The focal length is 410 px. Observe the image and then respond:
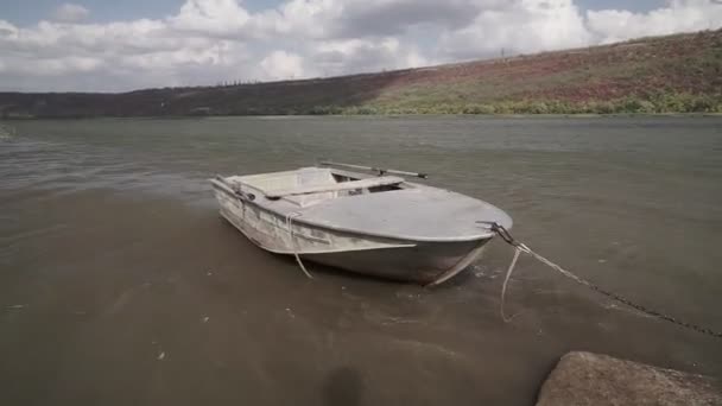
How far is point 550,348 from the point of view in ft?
13.4

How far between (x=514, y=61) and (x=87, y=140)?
55.9 metres

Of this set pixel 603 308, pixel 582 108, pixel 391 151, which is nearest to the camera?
pixel 603 308

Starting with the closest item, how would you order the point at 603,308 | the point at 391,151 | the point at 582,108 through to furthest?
the point at 603,308 < the point at 391,151 < the point at 582,108

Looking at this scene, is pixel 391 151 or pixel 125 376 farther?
pixel 391 151

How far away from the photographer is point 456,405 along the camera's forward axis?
3412 mm

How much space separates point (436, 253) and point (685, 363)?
2.45 meters

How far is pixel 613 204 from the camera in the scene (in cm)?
876

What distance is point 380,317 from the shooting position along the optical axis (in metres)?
4.64

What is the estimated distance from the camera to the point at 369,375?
12.3 feet

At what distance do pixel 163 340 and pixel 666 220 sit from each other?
8.36m

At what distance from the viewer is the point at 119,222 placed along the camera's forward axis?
8453 millimetres

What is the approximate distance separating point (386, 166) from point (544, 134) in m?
12.2

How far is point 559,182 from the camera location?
11.1 meters

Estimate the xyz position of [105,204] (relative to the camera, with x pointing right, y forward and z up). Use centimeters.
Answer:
(-604, 974, -4)

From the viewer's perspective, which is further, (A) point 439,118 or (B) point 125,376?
(A) point 439,118

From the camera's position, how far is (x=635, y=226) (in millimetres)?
7309

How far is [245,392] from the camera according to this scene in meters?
3.61

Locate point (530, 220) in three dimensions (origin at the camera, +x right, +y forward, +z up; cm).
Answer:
(324, 792, -33)

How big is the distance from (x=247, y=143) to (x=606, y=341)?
22817 millimetres

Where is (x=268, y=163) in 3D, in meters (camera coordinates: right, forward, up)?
(-3.66, 16.41, 1.58)

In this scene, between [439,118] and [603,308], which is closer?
[603,308]

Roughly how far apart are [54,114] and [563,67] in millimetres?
85543
